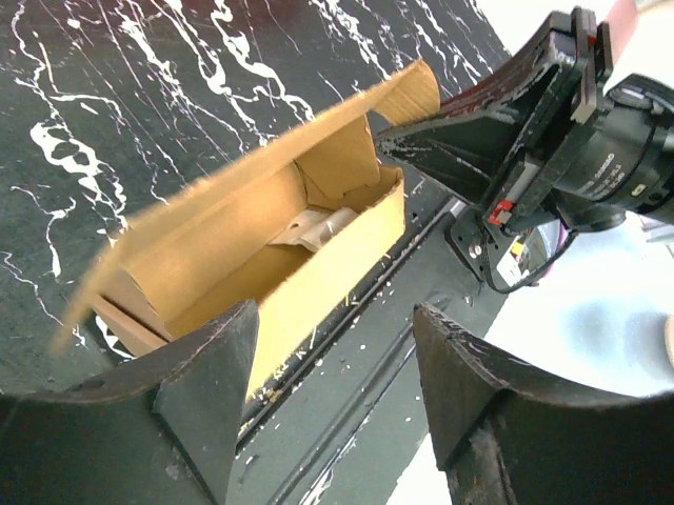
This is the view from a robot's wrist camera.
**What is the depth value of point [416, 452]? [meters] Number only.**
0.346

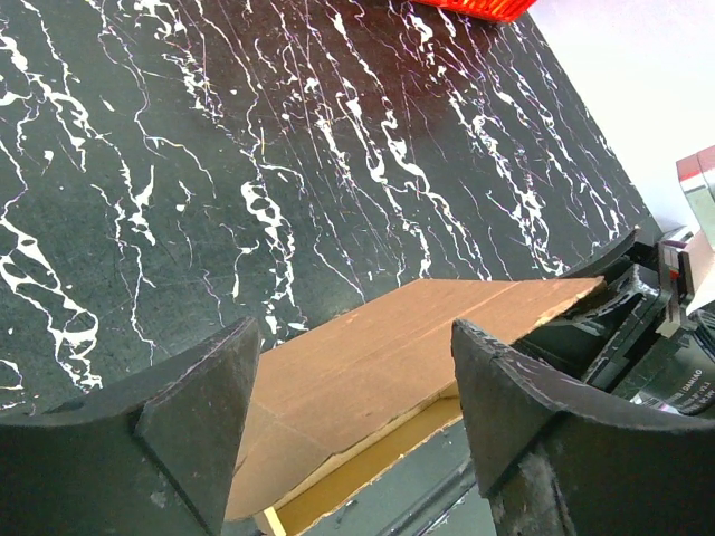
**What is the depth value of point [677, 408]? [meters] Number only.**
0.235

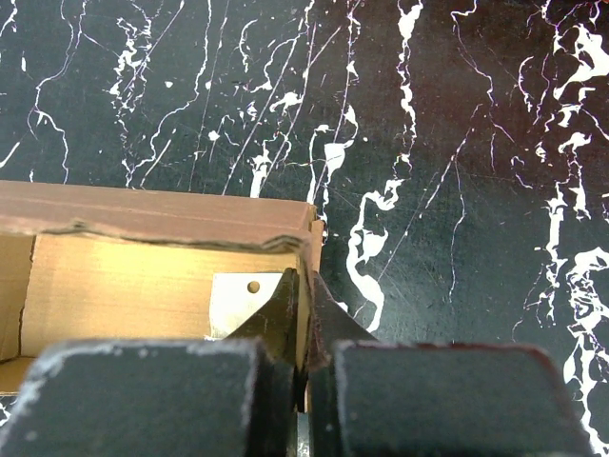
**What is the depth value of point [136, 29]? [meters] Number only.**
0.255

